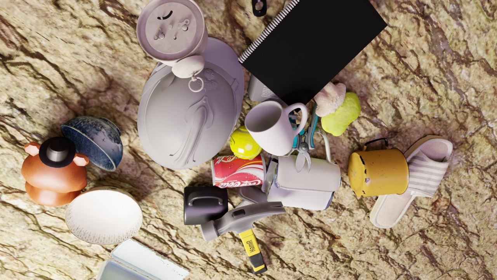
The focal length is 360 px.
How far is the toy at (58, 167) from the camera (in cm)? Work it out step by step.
Edge pixels: (55, 136), (55, 206)
Actual size ≈ 12.5 cm
Size in pixels = 206 - 136 = 70 px
Depth = focal length * actual size / size in pixels = 360 * 12.5 / 70 = 64.3 cm
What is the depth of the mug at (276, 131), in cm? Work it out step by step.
Edge pixels: (244, 122), (306, 122)
Actual size ≈ 11.1 cm
Size in pixels = 306 - 244 = 62 px
Depth = focal length * actual size / size in pixels = 360 * 11.1 / 62 = 64.5 cm
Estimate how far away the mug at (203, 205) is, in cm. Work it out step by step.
Edge pixels: (183, 205), (228, 205)
Actual size ≈ 9.1 cm
Size in pixels = 228 - 183 = 45 px
Depth = focal length * actual size / size in pixels = 360 * 9.1 / 45 = 72.8 cm
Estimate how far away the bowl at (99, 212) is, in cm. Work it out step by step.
Edge pixels: (65, 216), (142, 216)
Actual size ≈ 15.6 cm
Size in pixels = 142 - 65 = 77 px
Depth = focal length * actual size / size in pixels = 360 * 15.6 / 77 = 72.9 cm
